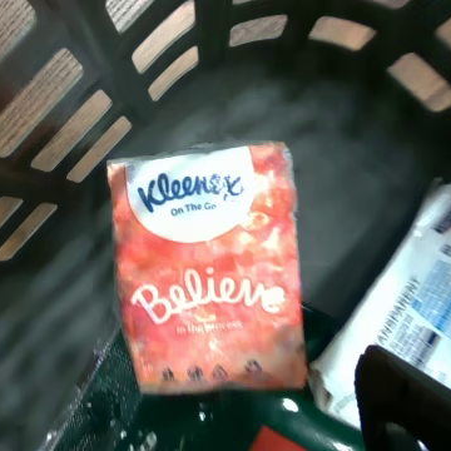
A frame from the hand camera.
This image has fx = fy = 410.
Question: When the basket at column 54, row 312 is dragged toward the photo's centre, which side of it leads, left or right? Return JSON.
Answer: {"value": "right"}

Question: Would a small pan to the left move the white packet at column 450, row 301 closer to the edge of the picture? Return JSON.
Answer: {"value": "yes"}

Question: If the arm reached for the image centre instead of the white packet at column 450, row 301, which way would it need to shift to reach the white packet at column 450, row 301, left or right? Return JSON.
Answer: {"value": "right"}

